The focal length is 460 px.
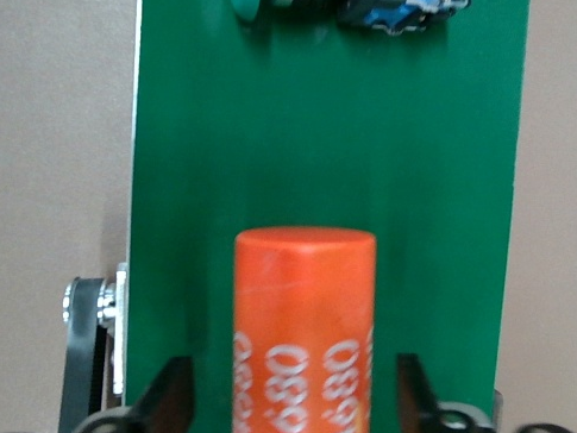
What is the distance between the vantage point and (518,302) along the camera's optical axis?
0.275m

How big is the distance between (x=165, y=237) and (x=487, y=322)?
133 mm

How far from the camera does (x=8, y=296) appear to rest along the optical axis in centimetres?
22.8

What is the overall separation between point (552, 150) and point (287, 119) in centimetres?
19.2

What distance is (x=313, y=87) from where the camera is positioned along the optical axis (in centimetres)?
16.6

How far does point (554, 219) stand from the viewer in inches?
10.77

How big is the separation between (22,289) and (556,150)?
303mm

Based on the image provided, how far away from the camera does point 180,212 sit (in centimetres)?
16.6

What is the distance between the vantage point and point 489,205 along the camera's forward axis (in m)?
0.180

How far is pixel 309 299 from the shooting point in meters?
0.118

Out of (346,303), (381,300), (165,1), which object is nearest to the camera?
(346,303)

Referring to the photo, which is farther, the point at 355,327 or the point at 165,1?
the point at 165,1

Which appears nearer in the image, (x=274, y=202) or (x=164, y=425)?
(x=164, y=425)

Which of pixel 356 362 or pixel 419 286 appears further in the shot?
pixel 419 286

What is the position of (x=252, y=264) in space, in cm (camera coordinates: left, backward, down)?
(0.9, -12.3, 1.3)

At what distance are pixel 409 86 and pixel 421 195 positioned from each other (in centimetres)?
4.2

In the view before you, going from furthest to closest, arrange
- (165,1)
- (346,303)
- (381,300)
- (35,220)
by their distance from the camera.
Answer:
(35,220), (381,300), (165,1), (346,303)

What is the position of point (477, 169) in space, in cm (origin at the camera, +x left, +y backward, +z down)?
(-7.5, -17.8, -1.9)

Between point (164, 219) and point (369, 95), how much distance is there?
0.285ft

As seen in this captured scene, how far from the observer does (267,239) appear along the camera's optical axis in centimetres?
12.4

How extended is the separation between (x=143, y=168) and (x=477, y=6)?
13.9cm

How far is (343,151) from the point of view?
171mm

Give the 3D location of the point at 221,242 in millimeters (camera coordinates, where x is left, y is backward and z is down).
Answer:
(24, -169, 9)
